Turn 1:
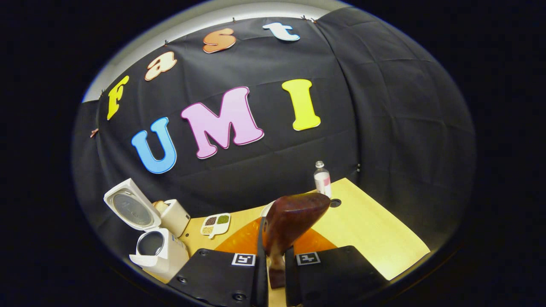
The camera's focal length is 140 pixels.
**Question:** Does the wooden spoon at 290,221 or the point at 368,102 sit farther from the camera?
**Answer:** the point at 368,102

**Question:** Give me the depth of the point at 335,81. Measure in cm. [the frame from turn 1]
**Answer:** 66.2 centimetres

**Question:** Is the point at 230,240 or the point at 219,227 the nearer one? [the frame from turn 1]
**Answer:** the point at 230,240

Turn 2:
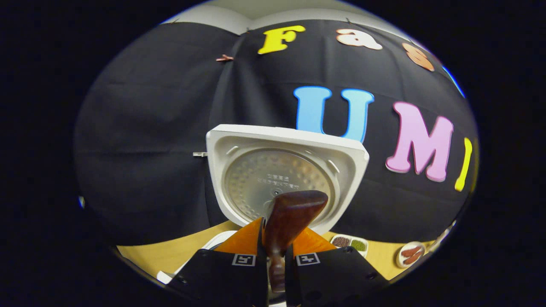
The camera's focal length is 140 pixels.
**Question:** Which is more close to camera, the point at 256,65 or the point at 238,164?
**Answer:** the point at 238,164

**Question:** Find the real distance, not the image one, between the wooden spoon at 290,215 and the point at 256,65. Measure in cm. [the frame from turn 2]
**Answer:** 79.9 centimetres

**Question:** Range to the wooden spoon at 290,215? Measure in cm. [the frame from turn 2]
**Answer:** 6.6 centimetres

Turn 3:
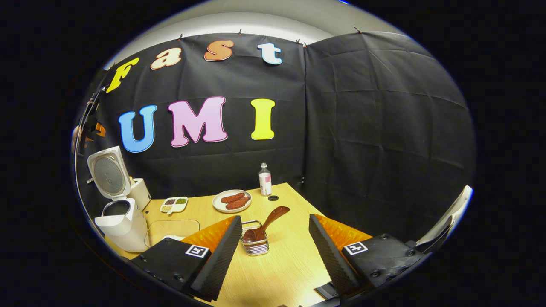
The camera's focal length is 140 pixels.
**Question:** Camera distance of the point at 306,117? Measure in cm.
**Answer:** 100.9 centimetres

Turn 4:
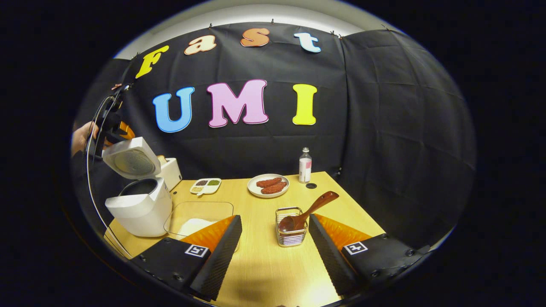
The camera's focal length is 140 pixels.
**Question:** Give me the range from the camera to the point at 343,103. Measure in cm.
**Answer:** 85.9 centimetres

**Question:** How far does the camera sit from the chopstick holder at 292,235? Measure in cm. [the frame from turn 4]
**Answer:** 29.0 centimetres

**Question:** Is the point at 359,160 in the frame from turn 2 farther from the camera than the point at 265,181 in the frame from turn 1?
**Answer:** no

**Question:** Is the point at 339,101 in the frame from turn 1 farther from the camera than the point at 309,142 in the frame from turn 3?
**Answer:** no

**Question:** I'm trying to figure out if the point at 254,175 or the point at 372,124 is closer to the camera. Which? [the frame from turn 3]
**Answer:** the point at 372,124

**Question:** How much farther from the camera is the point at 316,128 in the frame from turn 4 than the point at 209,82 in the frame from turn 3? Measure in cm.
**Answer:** 20.7 centimetres

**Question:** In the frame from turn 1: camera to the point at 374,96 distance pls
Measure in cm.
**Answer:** 52.5 centimetres

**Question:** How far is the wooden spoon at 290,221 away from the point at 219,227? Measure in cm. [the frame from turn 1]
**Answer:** 60.9 centimetres

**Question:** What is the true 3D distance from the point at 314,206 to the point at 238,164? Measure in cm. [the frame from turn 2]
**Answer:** 16.3 centimetres

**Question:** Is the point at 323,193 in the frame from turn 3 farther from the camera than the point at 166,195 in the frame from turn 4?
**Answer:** yes

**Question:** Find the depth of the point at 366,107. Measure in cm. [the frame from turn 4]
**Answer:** 70.3 centimetres

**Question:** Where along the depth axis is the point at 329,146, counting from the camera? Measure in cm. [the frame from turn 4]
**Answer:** 92.9 centimetres

